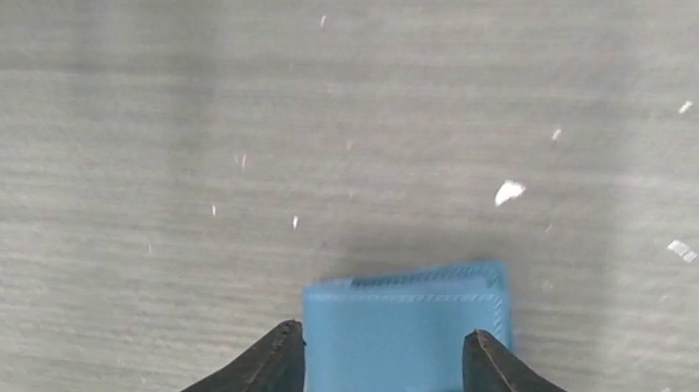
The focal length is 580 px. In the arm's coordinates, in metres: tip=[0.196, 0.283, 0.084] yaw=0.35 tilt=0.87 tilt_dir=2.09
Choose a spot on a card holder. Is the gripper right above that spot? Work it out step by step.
Card holder: pixel (388, 324)
Spot straight below the gripper: (416, 320)
Offset right in the picture ≈ -0.010 m
Offset up in the picture ≈ -0.002 m
Picture right, in the arm's axes = (cos(yaw), sin(yaw)) = (cos(0.35), sin(0.35)) = (0.939, 0.343)
Picture up, in the arm's axes = (-sin(yaw), cos(yaw)) = (-0.343, 0.939)
Move = offset right · picture right + offset up · picture up = -0.010 · (0.939, 0.343) + (-0.002) · (-0.343, 0.939) = (-0.009, -0.005) m
Target = tip + move = (0.196, 0.283) + (-0.009, -0.005) = (0.187, 0.278) m
Length of the move = √((-0.009)² + (-0.005)²) = 0.010 m
Lined up (within 0.02 m)? 0.010 < 0.02, so yes
